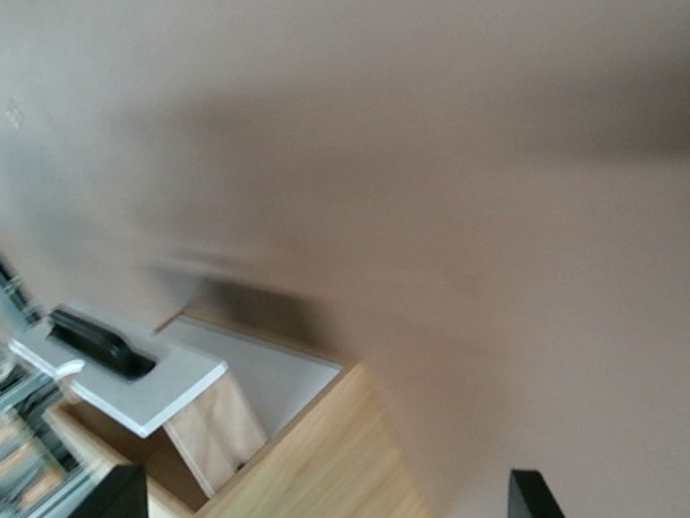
Would the spot at (x=596, y=498) be farther from the viewpoint than the spot at (x=24, y=119)? Reply YES or NO. NO
